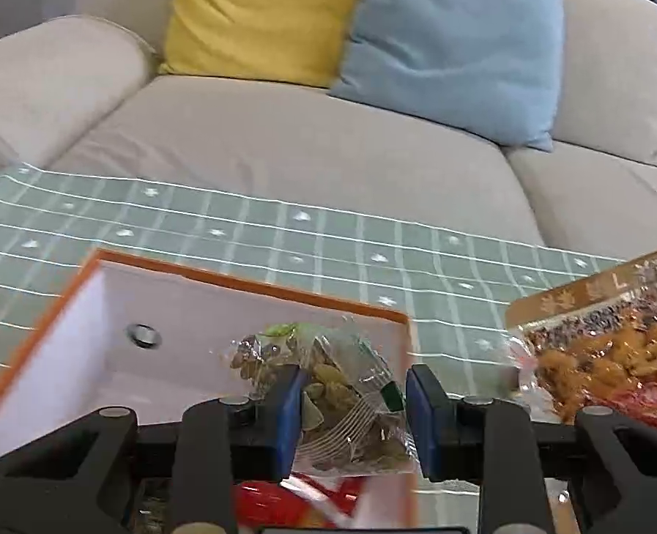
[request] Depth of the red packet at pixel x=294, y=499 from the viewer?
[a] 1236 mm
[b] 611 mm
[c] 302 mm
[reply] [c] 302 mm
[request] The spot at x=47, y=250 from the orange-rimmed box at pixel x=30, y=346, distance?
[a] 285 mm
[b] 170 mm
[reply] [a] 285 mm
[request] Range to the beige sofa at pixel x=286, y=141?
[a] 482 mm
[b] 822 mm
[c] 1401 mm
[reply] [b] 822 mm
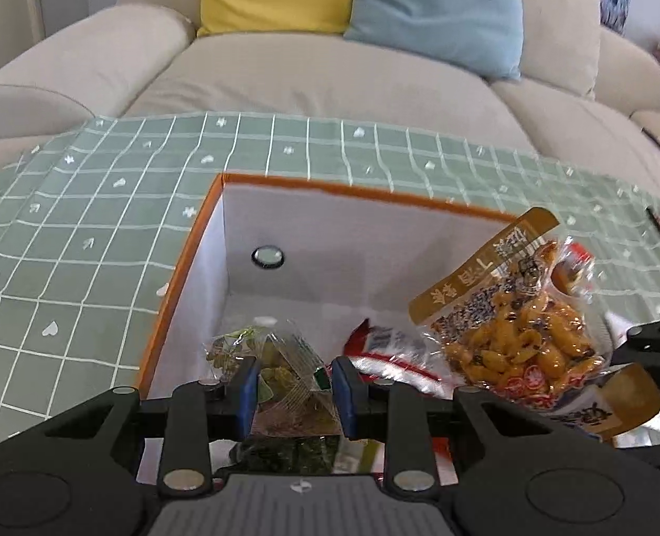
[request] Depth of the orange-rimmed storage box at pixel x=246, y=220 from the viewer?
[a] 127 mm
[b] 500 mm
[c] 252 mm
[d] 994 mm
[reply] [c] 252 mm
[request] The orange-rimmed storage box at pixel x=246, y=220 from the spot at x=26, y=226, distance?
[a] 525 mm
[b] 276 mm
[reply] [b] 276 mm
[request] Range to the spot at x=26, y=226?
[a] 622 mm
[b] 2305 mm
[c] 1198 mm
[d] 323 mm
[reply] [d] 323 mm
